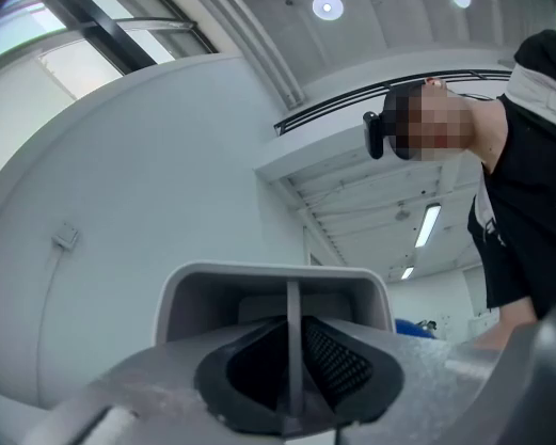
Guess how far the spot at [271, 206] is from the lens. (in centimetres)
roughly 153 centimetres

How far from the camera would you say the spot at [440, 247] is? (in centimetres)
roughly 237 centimetres

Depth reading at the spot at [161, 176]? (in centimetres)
roughly 70 centimetres

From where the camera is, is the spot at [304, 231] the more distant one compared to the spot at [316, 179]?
yes

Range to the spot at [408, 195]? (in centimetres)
roughly 167 centimetres

